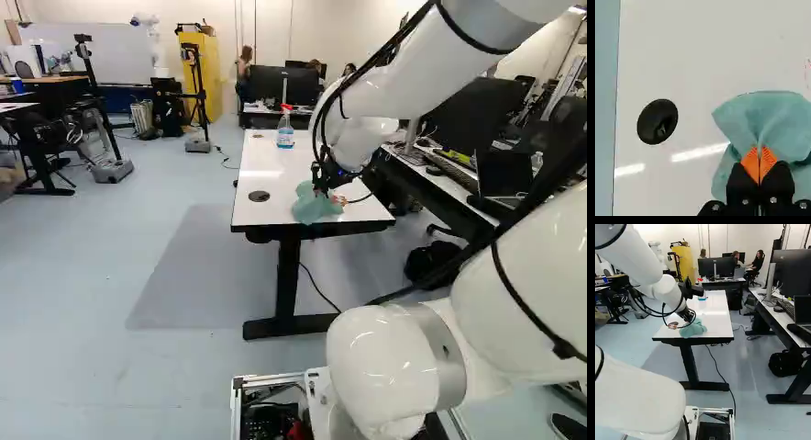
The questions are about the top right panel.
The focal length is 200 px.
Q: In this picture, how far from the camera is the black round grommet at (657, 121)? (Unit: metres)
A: 0.379 metres
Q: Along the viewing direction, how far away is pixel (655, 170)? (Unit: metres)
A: 0.346 metres
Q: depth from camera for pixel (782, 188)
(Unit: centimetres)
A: 12.3 centimetres
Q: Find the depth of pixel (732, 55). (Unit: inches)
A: 14.5 inches
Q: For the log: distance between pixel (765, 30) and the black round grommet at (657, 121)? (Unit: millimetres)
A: 255 millimetres
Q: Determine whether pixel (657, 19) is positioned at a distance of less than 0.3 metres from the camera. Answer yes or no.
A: no
